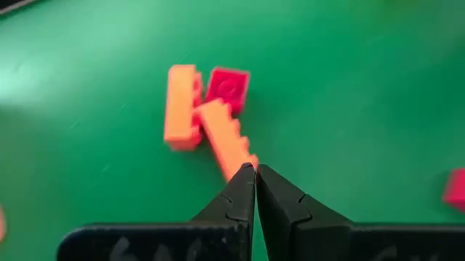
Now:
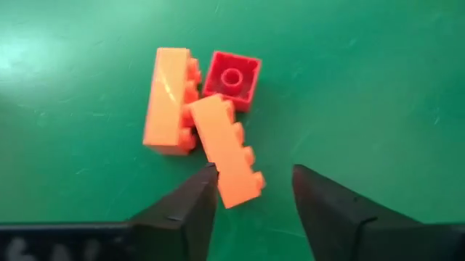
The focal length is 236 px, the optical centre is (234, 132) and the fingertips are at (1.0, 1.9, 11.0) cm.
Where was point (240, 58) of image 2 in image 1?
[233, 72]
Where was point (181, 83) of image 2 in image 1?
[190, 91]
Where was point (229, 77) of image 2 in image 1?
[225, 87]
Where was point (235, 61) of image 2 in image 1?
[230, 74]
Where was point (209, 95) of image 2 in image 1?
[212, 99]
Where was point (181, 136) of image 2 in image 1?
[192, 133]
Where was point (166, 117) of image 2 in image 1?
[180, 117]
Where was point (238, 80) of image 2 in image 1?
[233, 89]
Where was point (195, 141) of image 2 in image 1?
[201, 137]
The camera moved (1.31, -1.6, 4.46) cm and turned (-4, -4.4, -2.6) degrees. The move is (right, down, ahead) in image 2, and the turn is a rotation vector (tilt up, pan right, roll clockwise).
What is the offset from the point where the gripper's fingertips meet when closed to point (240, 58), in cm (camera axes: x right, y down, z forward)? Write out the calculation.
In image 1: (233, 72)
Lens distortion: small
With the camera's turn undone = (233, 72) rotated by (4, 4.4, 2.6) degrees = (254, 54)
Shift in x = 254 - 240 = 14 px
Pixels from centre = 254 - 234 = 20 px
Depth = (focal length * move right - pixels from centre * move ahead) / shift = (236 * 1.31 - 20 * 4.46) / 14 = (309.16 - 89.2) / 14 = 219.96 / 14 = 15.7 cm
Right of the camera = (x - centre x) * depth / focal length = (240 - 234) * 15.7 / 236 = 0.4 cm
Down from the camera = (y - centre y) * depth / focal length = (58 - 132) * 15.7 / 236 = -4.9 cm
Offset = (right, down, depth) - fingertips = (0.4, -4.9, 15.7) - (1.0, 1.9, 11.0) = (-0.6, -6.8, 4.7) cm
Is that point where the fingertips would close? no
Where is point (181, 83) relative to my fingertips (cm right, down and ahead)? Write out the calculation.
In image 1: (190, 91)
Lens distortion: small
With the camera's turn undone = (190, 91) rotated by (4, 4.4, 2.6) degrees = (210, 73)
Shift in x = 210 - 181 = 29 px
Pixels from centre = 210 - 234 = -24 px
Depth = (focal length * move right - pixels from centre * move ahead) / shift = (236 * 1.31 - (-24) * 4.46) / 29 = (309.16 - (-107.04)) / 29 = 416.2 / 29 = 14.4 cm
Right of the camera = (x - centre x) * depth / focal length = (181 - 234) * 14.4 / 236 = -3.2 cm
Down from the camera = (y - centre y) * depth / focal length = (83 - 132) * 14.4 / 236 = -3.0 cm
Offset = (right, down, depth) - fingertips = (-3.2, -3.0, 14.4) - (1.0, 1.9, 11.0) = (-4.2, -4.9, 3.4) cm
Is that point where the fingertips would close? no
